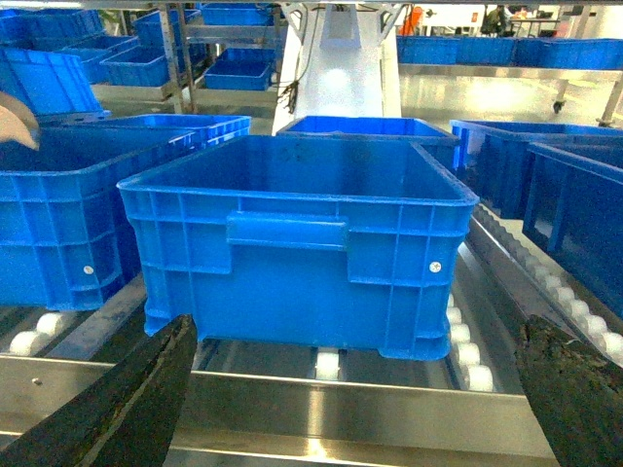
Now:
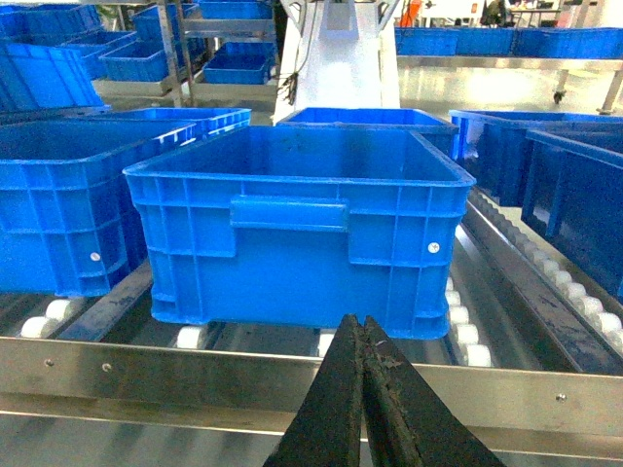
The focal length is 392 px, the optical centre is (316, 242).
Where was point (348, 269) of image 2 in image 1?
[347, 288]
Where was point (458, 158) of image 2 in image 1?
[459, 168]
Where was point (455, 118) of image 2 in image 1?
[455, 128]
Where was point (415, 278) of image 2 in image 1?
[415, 298]
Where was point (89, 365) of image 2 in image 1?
[78, 384]
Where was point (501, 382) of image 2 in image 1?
[503, 408]
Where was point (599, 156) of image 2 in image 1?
[602, 171]
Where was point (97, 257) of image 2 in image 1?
[91, 270]
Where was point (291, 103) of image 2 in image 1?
[291, 112]
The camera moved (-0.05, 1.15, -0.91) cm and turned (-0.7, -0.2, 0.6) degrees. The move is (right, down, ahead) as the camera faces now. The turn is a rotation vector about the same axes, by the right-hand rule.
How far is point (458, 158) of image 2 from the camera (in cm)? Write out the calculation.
In image 1: (459, 168)
Lens distortion: small
With the camera's turn undone = (459, 168) rotated by (0.7, 0.2, -0.6) degrees = (460, 161)
Parallax in y = 161 - 158 = 3 px, too small to triangulate
Depth by eye ≈ 103.1 cm
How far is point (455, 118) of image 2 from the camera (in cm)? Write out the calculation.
In image 1: (455, 128)
Lens distortion: small
With the camera's turn undone = (455, 128) rotated by (0.7, 0.2, -0.6) degrees = (456, 121)
Parallax in y = 121 - 118 = 3 px, too small to triangulate
Depth by eye ≈ 103.8 cm
